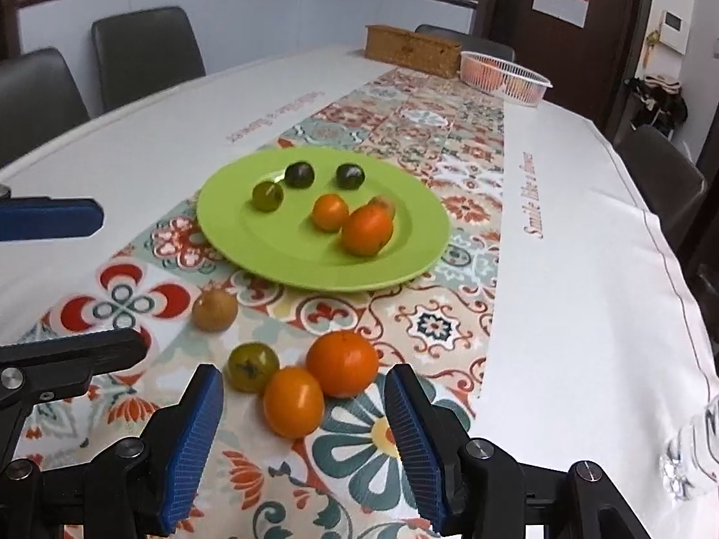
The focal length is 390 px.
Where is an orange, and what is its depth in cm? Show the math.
Position in the image: (342, 361)
Edge pixels: (324, 335), (363, 390)
Span in the image = √((363 − 324)² + (390 − 335)²) = 67 px
Real span ≈ 3.7 cm
Depth = focal length × real span / span in the image = 390 × 3.7 / 67 = 21.5 cm
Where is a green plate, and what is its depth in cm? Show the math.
Position in the image: (278, 245)
Edge pixels: (197, 207), (450, 230)
Span in the image = √((450 − 197)² + (230 − 207)²) = 254 px
Real span ≈ 21.5 cm
Depth = focal length × real span / span in the image = 390 × 21.5 / 254 = 33.0 cm
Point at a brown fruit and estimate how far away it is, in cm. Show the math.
Position in the image: (214, 312)
Edge pixels: (192, 310), (237, 310)
Span in the image = 237 − 192 = 45 px
Real span ≈ 2.9 cm
Depth = focal length × real span / span in the image = 390 × 2.9 / 45 = 25.1 cm
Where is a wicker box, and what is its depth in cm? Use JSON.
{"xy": [437, 55], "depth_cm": 89.1}
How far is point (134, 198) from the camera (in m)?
0.365
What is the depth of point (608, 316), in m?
0.283
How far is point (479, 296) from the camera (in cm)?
29.1
